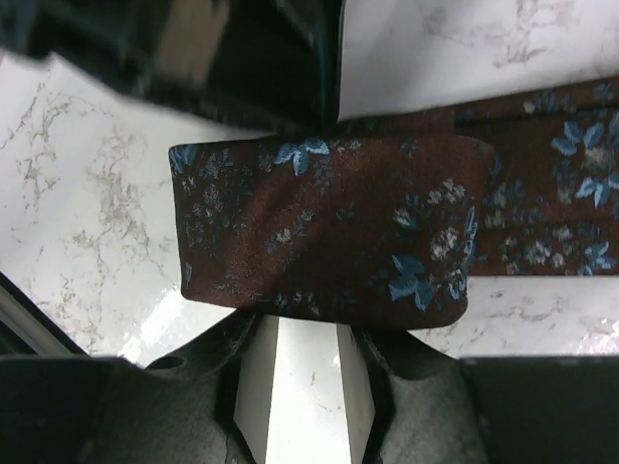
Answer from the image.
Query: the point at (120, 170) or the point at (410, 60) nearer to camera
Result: The point at (410, 60).
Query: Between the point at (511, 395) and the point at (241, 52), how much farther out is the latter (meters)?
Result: About 0.047 m.
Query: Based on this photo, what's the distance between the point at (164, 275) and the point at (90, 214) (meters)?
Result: About 0.043 m.
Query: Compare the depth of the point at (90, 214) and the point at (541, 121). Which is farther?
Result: The point at (90, 214).
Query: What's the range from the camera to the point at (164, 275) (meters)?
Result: About 0.172 m.
